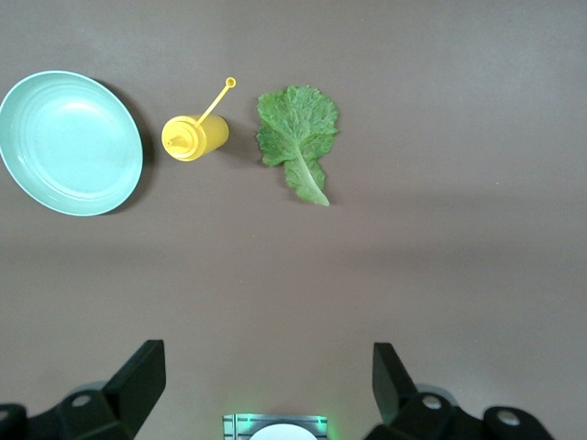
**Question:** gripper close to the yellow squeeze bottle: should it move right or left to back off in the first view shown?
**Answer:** Right

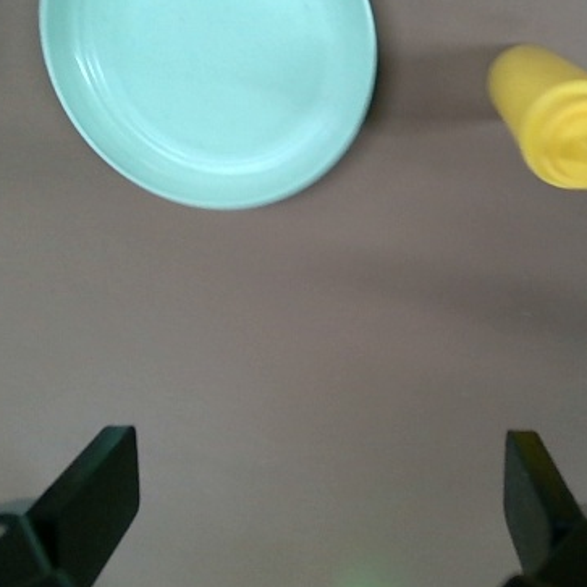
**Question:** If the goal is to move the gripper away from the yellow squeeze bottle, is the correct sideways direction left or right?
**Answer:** Left

